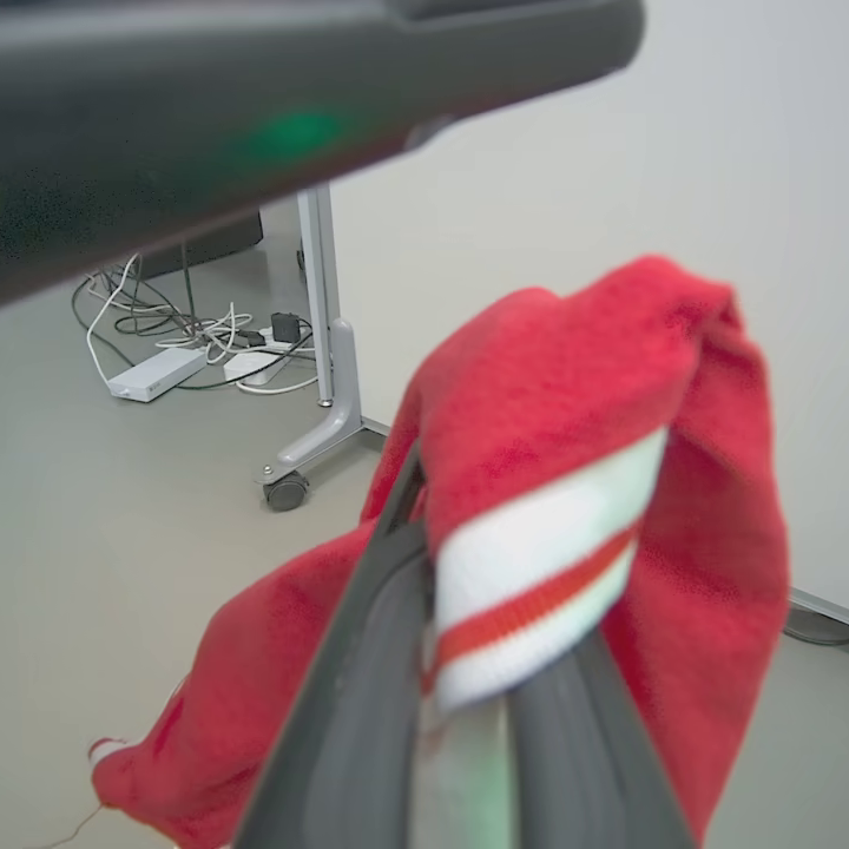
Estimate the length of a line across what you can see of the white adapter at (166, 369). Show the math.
Real span ≈ 20.9 cm
Opposite edges: (117, 396), (203, 350)
Span in pixels = √((203 − 117)² + (396 − 350)²) = 98 px
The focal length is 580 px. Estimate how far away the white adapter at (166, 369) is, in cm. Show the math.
Depth = focal length × real span / span in pixels = 580 × 20.9 / 98 = 123.7 cm
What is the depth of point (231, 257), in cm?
209.3
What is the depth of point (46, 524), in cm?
84.6
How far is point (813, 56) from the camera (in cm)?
44.6
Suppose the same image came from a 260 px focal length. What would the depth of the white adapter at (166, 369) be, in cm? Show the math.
Depth = focal length × real span / span in pixels = 260 × 20.9 / 98 = 55.4 cm
